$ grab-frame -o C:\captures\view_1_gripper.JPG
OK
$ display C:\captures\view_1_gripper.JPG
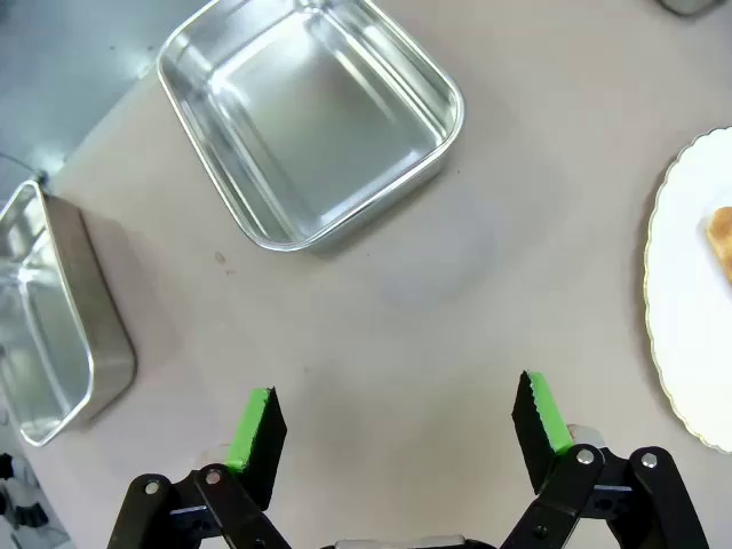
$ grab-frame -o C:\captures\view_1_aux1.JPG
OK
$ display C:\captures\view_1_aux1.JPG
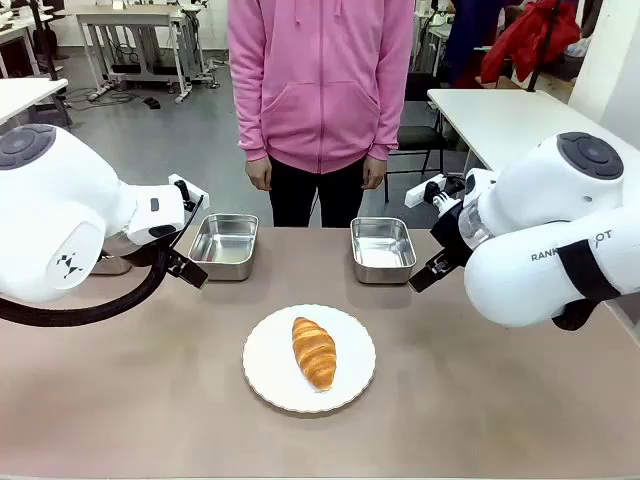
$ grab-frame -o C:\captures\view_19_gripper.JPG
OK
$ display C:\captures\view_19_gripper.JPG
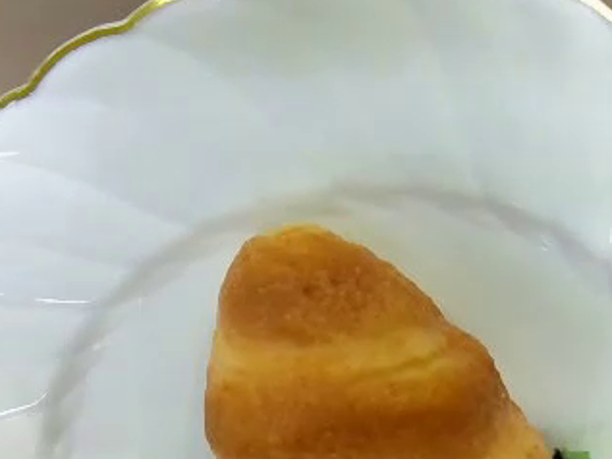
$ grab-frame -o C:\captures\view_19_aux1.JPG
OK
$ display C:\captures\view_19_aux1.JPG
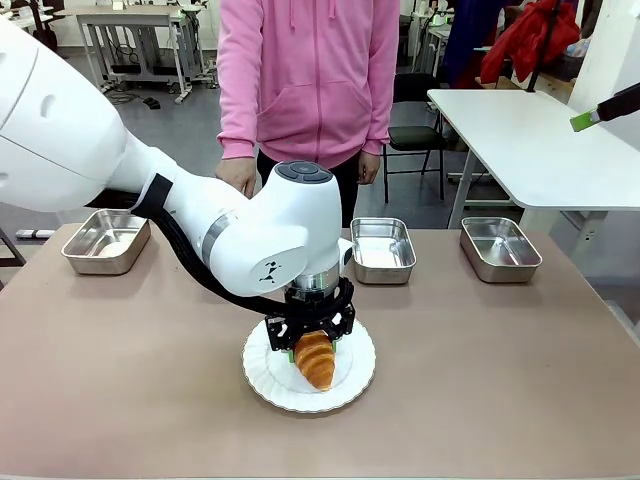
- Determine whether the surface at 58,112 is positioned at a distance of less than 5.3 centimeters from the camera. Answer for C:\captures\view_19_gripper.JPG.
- Nope.
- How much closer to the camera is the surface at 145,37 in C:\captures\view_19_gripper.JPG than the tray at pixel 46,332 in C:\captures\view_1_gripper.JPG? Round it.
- 18 centimeters.
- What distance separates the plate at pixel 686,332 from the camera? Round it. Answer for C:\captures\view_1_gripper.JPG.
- 19 centimeters.
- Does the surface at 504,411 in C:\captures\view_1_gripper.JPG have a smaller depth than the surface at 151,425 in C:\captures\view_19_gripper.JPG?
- Nope.
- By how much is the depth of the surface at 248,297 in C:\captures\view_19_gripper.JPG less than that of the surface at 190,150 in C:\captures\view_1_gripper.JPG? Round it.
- 17 centimeters.
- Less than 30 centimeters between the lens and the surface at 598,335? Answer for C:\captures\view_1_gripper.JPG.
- Yep.
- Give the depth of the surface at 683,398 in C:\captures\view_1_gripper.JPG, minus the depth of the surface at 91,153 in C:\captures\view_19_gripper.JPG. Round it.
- 7 centimeters.
